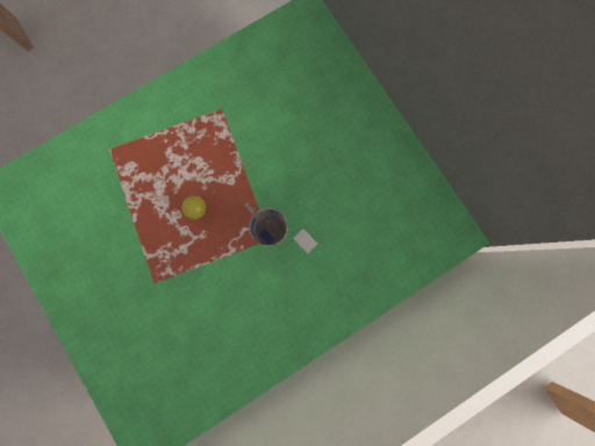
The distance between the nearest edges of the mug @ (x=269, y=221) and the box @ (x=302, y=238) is 1.8 centimeters.
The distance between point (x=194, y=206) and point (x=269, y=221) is 18.5 centimeters.
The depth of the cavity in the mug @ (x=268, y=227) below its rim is 11.0 centimeters.
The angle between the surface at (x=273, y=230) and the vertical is 90°.
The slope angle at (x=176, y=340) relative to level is 0°.
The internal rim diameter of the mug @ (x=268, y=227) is 8.2 centimeters.
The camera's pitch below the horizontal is 84°.
